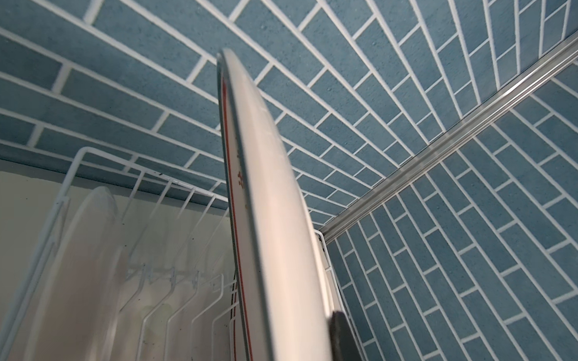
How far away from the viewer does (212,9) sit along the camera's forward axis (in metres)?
0.268

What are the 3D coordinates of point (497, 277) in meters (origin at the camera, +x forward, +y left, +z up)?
(0.448, -0.390, -0.170)

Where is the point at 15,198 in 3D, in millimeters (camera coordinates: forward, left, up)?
(301, 278, -17)

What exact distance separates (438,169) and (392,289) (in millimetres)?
278

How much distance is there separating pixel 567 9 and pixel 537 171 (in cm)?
26.1

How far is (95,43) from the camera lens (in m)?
0.268

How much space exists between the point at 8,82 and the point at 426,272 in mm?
674

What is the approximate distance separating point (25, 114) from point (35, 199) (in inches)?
3.31

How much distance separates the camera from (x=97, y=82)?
295mm

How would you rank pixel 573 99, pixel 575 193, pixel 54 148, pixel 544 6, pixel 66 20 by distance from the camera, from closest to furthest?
pixel 66 20 < pixel 54 148 < pixel 544 6 < pixel 575 193 < pixel 573 99

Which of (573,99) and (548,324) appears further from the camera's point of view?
(573,99)

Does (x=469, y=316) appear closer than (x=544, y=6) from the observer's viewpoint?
No

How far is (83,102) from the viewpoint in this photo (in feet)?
1.007

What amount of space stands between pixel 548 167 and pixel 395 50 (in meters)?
0.369

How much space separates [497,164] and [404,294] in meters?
0.326

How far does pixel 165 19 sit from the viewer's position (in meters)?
0.266

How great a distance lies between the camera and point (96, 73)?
28.8 centimetres

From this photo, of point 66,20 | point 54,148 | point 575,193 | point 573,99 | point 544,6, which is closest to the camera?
point 66,20

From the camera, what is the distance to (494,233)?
1.532ft

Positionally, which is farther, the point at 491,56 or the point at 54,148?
the point at 491,56

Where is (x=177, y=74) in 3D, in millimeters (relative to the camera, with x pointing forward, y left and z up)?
(309, 124, 112)

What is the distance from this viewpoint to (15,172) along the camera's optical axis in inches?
12.61

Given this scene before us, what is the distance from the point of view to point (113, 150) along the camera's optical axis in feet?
1.188
